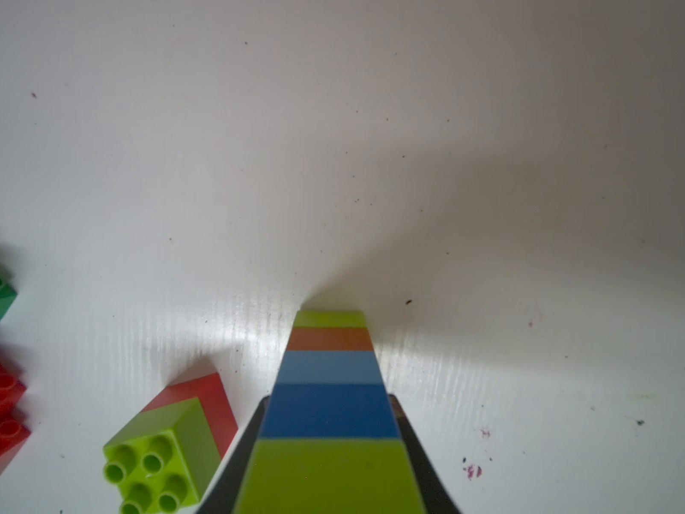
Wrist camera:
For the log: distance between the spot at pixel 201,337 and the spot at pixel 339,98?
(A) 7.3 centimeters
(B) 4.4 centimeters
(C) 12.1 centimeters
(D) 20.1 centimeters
(C)
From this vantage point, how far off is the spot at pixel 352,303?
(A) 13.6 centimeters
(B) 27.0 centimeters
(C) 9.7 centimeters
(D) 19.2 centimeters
(A)
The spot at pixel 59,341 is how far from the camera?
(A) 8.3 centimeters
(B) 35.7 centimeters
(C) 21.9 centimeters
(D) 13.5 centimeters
(D)
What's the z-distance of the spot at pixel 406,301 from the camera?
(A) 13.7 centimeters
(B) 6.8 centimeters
(A)
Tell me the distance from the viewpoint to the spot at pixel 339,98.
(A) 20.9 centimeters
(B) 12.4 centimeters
(B)
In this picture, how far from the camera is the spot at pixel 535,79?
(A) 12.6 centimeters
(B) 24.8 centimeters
(A)
